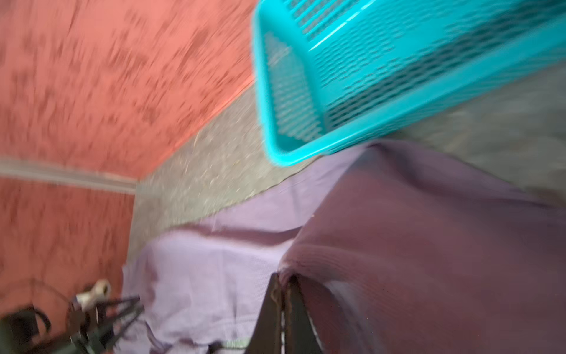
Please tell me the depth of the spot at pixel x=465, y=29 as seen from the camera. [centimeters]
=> About 21.2 cm.
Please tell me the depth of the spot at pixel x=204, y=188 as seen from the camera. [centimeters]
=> About 48.2 cm.
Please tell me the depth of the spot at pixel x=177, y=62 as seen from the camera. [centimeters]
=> About 40.3 cm.
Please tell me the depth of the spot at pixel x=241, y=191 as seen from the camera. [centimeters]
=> About 39.4 cm.
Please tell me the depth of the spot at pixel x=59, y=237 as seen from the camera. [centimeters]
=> About 63.1 cm.
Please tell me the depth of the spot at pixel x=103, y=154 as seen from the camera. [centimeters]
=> About 63.2 cm.
